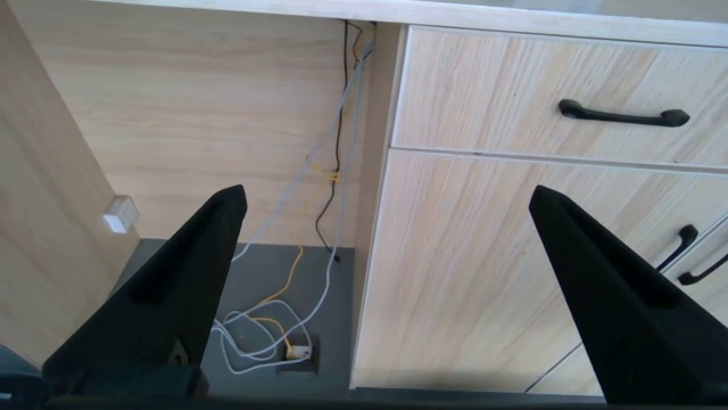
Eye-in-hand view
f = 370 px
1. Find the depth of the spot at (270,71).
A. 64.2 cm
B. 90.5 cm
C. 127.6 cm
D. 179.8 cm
B
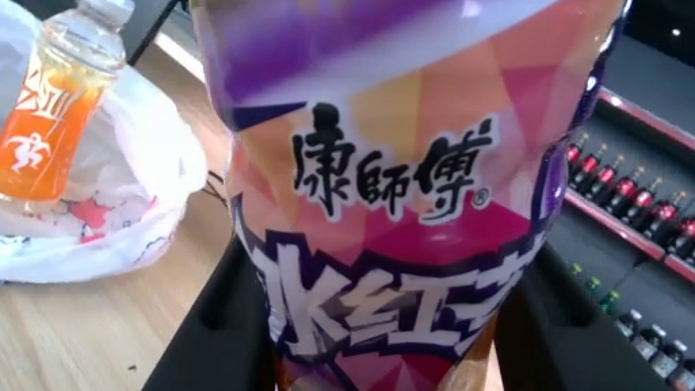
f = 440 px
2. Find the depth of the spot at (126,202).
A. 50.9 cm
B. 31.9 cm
A
